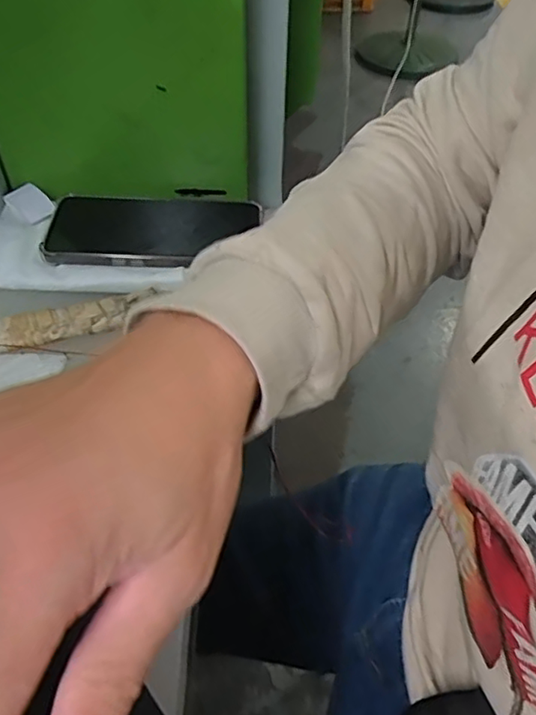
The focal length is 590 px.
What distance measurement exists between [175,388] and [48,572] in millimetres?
71

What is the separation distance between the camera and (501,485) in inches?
10.21

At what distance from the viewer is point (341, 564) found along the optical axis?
1.617 ft

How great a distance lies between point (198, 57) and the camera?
438 mm

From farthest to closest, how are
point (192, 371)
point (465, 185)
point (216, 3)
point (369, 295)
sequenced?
point (216, 3) > point (465, 185) > point (369, 295) > point (192, 371)

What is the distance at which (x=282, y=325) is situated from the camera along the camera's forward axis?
237 mm

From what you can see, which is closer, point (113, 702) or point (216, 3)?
point (113, 702)

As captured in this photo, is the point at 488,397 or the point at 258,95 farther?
the point at 258,95

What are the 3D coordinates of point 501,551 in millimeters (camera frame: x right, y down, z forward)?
(103, 85, 260)

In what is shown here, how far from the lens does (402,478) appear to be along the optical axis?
0.52 meters

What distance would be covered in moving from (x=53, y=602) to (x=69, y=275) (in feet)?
0.97

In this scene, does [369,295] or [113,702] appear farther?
[369,295]

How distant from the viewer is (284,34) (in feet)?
1.44

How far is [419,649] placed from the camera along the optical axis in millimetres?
354

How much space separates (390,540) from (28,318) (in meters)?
0.32

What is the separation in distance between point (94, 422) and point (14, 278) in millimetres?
274

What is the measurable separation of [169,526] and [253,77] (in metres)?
0.37

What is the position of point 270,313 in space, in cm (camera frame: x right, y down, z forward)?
(0.1, -1.8, 23.6)

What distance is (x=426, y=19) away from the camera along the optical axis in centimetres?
238.6

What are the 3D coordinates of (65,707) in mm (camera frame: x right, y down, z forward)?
(-58, 100, 171)

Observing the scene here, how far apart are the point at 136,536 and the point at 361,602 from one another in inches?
12.51

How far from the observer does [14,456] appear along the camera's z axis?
18.3 centimetres

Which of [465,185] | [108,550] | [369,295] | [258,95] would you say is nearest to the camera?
[108,550]
